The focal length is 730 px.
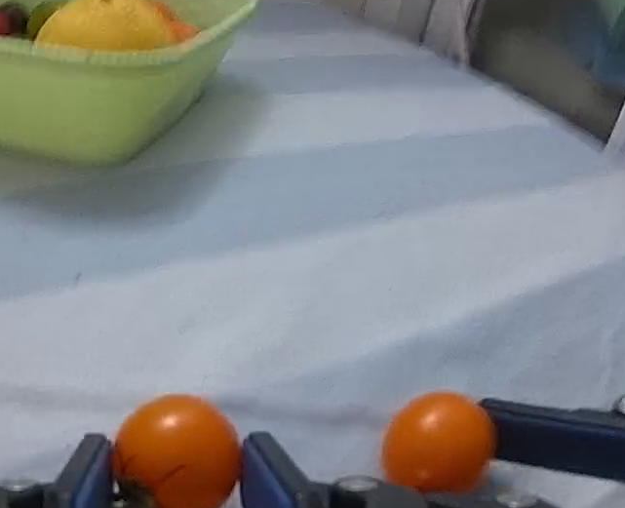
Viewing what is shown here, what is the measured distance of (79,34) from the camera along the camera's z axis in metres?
0.270

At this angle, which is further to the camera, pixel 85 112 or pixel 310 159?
pixel 310 159

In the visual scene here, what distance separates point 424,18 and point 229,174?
45.2cm

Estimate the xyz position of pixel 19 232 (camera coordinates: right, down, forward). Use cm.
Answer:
(-9.9, -0.8, 23.3)

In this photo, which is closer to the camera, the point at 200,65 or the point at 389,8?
the point at 200,65

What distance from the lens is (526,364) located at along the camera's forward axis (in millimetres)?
249

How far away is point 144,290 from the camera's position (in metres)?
0.226

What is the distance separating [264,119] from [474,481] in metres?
0.225

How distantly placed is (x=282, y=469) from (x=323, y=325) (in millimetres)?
115

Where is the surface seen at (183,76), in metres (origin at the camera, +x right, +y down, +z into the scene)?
(-0.050, -0.071, 0.281)

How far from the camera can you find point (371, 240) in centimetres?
28.4

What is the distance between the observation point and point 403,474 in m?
0.176

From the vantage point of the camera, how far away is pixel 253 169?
0.307 m

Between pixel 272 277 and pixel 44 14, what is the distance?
237 mm

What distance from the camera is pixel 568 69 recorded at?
0.607 meters

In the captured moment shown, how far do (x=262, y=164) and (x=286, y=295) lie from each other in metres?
0.090

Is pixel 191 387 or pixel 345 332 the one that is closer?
pixel 191 387

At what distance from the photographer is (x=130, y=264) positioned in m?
0.234

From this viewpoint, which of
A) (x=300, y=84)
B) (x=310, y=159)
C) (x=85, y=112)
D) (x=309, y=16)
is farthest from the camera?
(x=309, y=16)

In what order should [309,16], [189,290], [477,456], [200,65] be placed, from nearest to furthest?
[477,456] → [189,290] → [200,65] → [309,16]

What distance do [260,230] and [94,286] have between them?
0.072m

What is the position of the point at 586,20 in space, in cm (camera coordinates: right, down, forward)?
(24.3, -20.0, 57.9)

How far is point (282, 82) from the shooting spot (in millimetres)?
405
